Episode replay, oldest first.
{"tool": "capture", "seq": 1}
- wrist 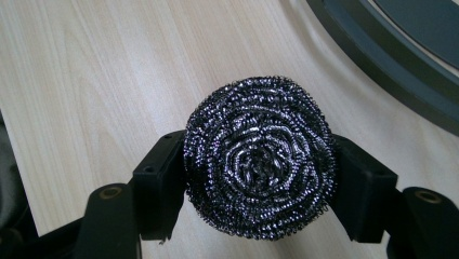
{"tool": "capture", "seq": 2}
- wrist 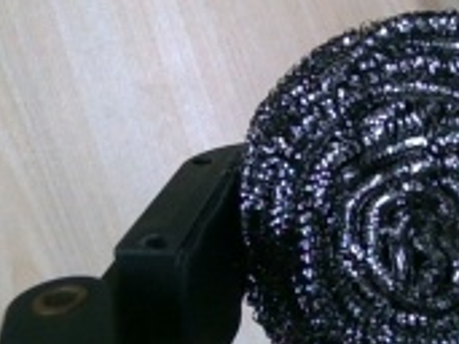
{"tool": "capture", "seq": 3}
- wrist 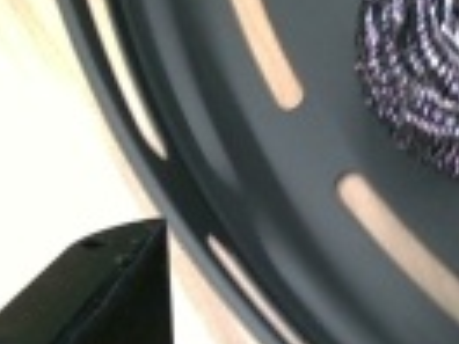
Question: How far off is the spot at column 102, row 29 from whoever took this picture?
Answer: 200 mm

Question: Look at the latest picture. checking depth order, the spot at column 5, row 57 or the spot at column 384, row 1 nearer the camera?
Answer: the spot at column 384, row 1

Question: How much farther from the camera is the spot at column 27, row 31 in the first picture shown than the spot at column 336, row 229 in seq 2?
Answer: 106 mm

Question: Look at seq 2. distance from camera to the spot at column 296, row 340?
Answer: 75 mm

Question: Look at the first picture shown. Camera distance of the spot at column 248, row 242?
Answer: 148 mm

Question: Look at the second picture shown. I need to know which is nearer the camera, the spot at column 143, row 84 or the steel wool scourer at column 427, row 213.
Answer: the steel wool scourer at column 427, row 213

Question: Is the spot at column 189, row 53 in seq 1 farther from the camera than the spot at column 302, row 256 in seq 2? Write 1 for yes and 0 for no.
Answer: 1

